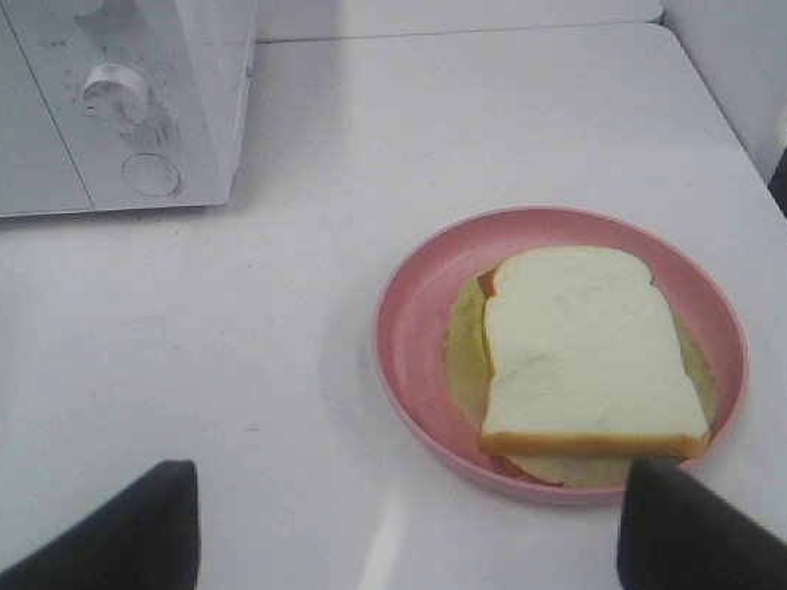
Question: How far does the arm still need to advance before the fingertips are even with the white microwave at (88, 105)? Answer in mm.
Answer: 347mm

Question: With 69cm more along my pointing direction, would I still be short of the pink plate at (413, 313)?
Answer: nope

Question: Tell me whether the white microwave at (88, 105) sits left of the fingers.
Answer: yep

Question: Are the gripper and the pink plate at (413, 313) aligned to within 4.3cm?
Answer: nope

